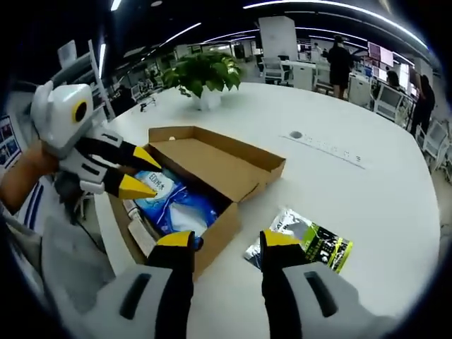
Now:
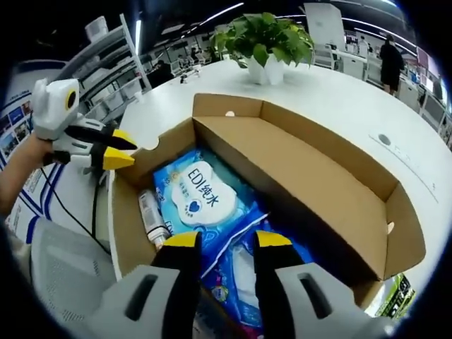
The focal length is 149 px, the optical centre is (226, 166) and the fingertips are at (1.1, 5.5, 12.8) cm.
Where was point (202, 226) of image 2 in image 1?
[157, 201]
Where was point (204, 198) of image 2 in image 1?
[157, 186]
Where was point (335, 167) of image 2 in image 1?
[236, 161]
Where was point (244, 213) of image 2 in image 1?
[175, 188]
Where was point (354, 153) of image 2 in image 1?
[252, 150]
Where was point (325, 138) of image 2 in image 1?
[233, 145]
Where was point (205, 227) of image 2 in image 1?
[159, 201]
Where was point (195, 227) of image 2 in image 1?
[154, 203]
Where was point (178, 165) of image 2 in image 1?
[142, 173]
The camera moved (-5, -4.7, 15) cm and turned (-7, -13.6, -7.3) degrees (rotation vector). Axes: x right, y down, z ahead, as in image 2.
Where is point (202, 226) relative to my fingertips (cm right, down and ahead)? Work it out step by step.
Match in image 1: (157, 201)
Lens distortion: small
Corrected for the turn = (157, 201) rotated by (7, 13.6, 7.3) degrees = (195, 174)
Disparity in y = 174 − 226 = -52 px
Pixels from centre = 174 − 166 = 8 px
Depth = (focal length × move down − pixels from centre × move ahead) ÷ disparity = (149 × (-4.7) − 8 × 15) ÷ (-52) = (-700.3 − 120) ÷ (-52) = -820.3 ÷ (-52) = 15.8 cm
Right of the camera ≈ -2.7 cm
Down from the camera ≈ 6.7 cm
Offset = (right, down, depth) − fingertips = (-2.7, 6.7, 15.8) − (1.1, 5.5, 12.8) = (-3.8, 1.2, 3.0) cm
Is that point where the fingertips would close? no
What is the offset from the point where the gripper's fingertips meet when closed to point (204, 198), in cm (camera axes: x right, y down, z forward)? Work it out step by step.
Match in image 1: (157, 186)
Lens distortion: small
Corrected for the turn = (157, 186) rotated by (7, 13.6, 7.3) degrees = (196, 161)
Disparity in y = 161 − 198 = -37 px
Pixels from centre = 161 − 166 = -5 px
Depth = (focal length × move down − pixels from centre × move ahead) ÷ disparity = (149 × (-4.7) − (-5) × 15) ÷ (-37) = (-700.3 − (-75)) ÷ (-37) = -625.3 ÷ (-37) = 16.9 cm
Right of the camera = (x − centre x) × depth ÷ focal length = (204 − 226) × 16.9 ÷ 149 = -2.5 cm
Down from the camera = (y − centre y) × depth ÷ focal length = (198 − 166) × 16.9 ÷ 149 = 3.6 cm
Offset = (right, down, depth) − fingertips = (-2.5, 3.6, 16.9) − (1.1, 5.5, 12.8) = (-3.6, -1.9, 4.1) cm
Is that point where the fingertips would close? no
